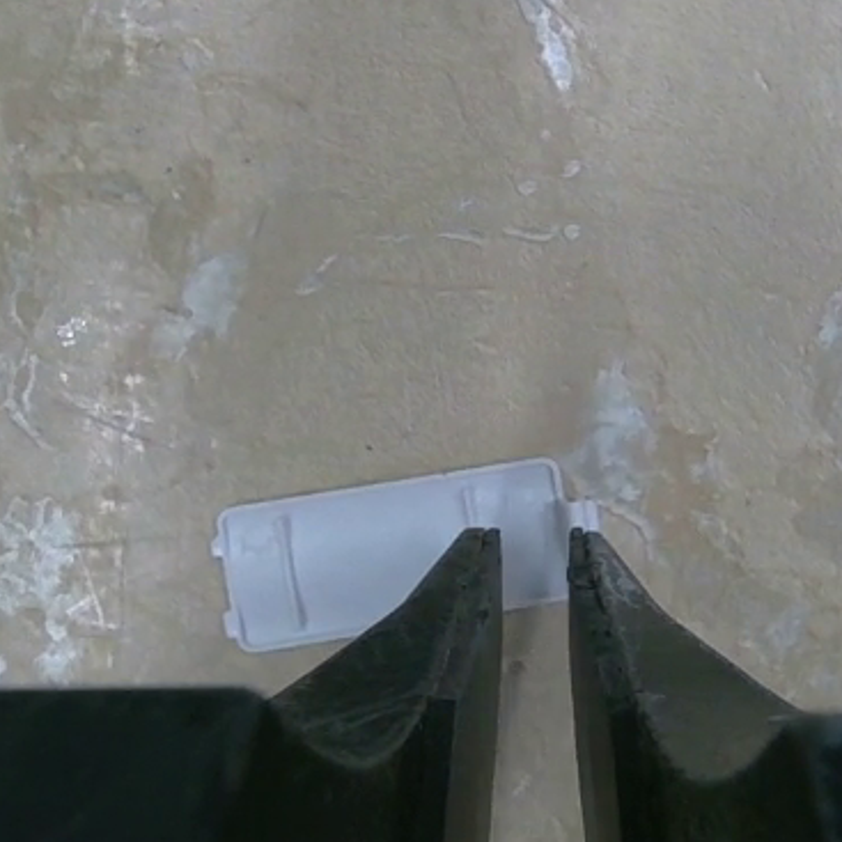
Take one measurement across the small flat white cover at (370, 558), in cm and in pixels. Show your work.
True span ≈ 6.2 cm
Edge pixels: (226, 583), (602, 520)
Apparent span = √((602 − 226)² + (583 − 520)²) = 381 px
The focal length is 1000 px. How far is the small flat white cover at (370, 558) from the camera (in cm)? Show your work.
Depth = focal length × true span / apparent span = 1000 × 6.2 / 381 = 16.3 cm
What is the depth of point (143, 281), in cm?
15.7
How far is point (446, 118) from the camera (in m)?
0.160
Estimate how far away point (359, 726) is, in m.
0.074
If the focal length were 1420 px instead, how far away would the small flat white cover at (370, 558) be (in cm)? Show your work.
Depth = focal length × true span / apparent span = 1420 × 6.2 / 381 = 23.1 cm
